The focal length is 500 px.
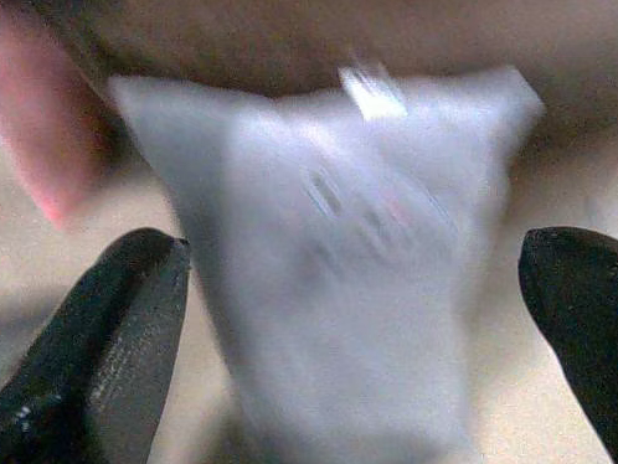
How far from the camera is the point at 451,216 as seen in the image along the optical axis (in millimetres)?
334

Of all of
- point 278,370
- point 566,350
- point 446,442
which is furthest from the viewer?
point 446,442

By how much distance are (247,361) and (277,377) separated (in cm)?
2.9

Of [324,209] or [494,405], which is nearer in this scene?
[324,209]

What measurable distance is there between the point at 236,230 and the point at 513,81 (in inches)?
8.87

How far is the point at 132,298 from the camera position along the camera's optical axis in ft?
0.238

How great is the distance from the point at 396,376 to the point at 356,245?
15.2 cm

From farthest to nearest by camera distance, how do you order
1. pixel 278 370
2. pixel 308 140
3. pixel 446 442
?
pixel 446 442 → pixel 278 370 → pixel 308 140

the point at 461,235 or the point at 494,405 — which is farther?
the point at 494,405

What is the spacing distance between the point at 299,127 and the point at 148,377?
24.6cm

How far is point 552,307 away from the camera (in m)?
0.090

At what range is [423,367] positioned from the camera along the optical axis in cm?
43.2

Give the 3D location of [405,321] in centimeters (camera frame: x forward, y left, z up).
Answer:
(38.6, -7.4, -6.9)

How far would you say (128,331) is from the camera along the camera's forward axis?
0.070 meters

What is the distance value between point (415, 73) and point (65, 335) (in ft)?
1.055

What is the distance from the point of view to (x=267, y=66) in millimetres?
353

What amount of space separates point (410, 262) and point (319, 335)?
3.67 inches

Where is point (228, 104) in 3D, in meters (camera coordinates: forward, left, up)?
(0.318, 0.051, 0.082)

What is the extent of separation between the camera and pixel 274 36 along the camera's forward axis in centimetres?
34.3

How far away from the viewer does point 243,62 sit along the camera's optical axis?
1.172 feet

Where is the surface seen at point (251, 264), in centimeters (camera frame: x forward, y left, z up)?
(35.9, 4.1, -2.3)

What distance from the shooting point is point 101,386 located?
0.209 feet

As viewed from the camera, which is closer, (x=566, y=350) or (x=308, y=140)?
(x=566, y=350)
